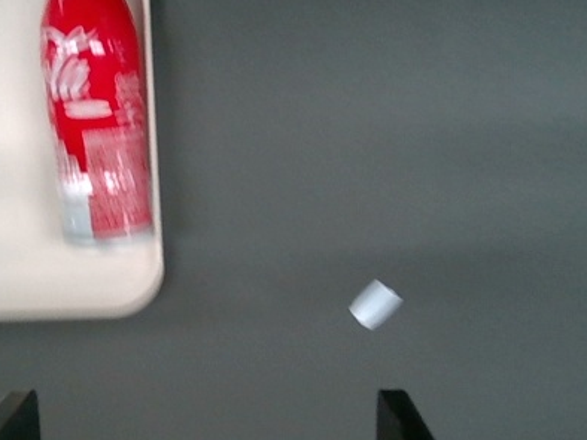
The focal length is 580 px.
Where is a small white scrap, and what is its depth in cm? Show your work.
Location: (377, 300)
Endpoints: (358, 321), (389, 289)
Apparent size = √((389 - 358)² + (321 - 289)²) = 45 px
Physical size ≈ 3.0 cm
Depth = focal length · physical size / apparent size = 580 · 3.0 / 45 = 38.7 cm
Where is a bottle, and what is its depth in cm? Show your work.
Location: (90, 38)
Endpoints: (42, 66), (140, 55)
Apparent size = √((140 - 42)² + (66 - 55)²) = 99 px
Physical size ≈ 5.3 cm
Depth = focal length · physical size / apparent size = 580 · 5.3 / 99 = 31.1 cm
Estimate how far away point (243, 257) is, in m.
0.371
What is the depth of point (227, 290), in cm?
37.5
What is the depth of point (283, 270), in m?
0.375
